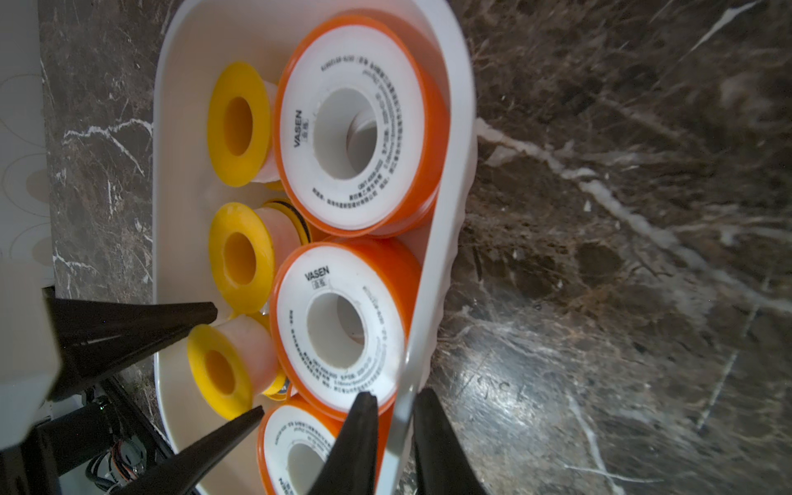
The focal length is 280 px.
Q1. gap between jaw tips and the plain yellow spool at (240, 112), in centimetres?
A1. ~14.9 centimetres.

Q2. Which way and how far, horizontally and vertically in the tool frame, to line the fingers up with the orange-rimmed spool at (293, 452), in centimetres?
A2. 5.3 centimetres to the left / 6.3 centimetres down.

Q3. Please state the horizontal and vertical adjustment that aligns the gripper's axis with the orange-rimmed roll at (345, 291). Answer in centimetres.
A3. 2.1 centimetres to the left / 2.2 centimetres up.

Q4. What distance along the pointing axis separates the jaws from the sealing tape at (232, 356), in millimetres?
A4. ~44 millimetres.

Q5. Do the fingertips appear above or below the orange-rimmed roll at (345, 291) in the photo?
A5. Below.

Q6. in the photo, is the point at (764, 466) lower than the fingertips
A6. Yes.

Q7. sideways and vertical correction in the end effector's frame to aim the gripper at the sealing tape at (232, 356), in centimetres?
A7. 8.7 centimetres to the left / 2.7 centimetres down.

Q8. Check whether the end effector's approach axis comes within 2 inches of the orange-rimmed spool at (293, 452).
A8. No.

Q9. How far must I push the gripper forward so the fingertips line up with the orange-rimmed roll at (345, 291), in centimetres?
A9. ~3.0 centimetres.

